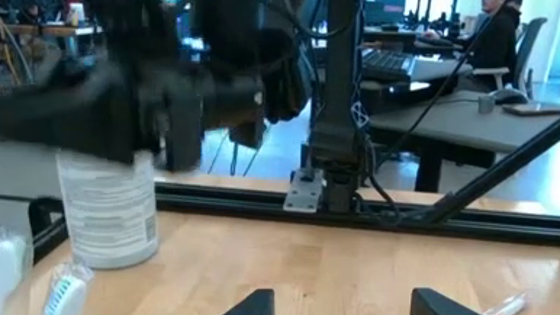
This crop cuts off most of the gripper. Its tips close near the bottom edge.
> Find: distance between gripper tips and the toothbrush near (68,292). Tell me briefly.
Around 17.5 cm, I'd say.
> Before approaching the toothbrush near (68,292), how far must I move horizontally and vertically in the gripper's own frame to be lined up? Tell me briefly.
Move 12.4 cm left and 5.7 cm down.
